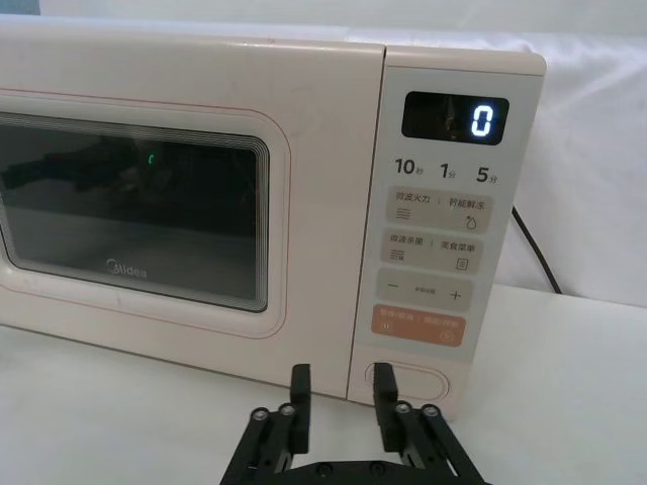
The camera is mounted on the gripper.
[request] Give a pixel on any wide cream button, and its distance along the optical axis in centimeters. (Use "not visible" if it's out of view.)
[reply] 420,382, 27cm
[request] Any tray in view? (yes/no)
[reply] No.
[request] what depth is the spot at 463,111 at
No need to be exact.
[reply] Approx. 21cm.
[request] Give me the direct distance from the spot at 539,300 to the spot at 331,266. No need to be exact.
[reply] Approx. 36cm.
